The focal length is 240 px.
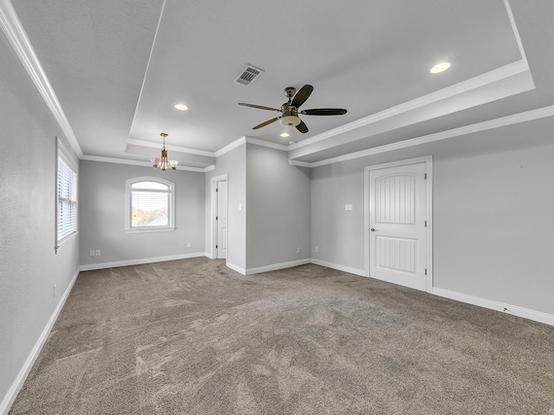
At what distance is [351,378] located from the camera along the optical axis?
1.92 meters

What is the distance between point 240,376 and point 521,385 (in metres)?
2.11

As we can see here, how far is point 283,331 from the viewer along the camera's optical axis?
2.61m

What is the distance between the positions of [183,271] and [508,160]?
5558mm

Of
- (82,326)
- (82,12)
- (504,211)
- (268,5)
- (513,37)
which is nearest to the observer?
(82,12)

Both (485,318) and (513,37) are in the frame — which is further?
(485,318)

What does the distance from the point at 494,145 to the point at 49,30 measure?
4.66 m

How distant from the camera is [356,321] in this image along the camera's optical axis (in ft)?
9.52

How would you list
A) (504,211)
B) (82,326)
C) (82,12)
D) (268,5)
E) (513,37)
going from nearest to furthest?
(82,12) → (268,5) → (513,37) → (82,326) → (504,211)

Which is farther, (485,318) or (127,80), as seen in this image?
(485,318)

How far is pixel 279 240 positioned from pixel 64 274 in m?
3.63

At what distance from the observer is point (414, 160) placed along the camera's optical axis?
13.4ft

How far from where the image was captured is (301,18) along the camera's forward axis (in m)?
1.82

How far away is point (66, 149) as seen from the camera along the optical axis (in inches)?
137

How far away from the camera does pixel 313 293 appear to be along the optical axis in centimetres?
383

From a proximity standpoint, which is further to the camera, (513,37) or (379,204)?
(379,204)

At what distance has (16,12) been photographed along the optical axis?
1.39 metres

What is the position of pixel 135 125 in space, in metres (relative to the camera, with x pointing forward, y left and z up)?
(3.98, 2.36, 1.36)

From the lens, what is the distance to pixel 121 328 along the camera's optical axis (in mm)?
2639

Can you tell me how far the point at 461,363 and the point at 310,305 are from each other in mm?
1641

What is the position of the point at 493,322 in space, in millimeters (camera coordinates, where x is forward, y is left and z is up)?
(2909, -2481, -1325)

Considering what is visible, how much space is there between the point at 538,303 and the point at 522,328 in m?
0.47

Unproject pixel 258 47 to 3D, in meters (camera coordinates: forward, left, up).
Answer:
(2.11, 0.17, 1.39)
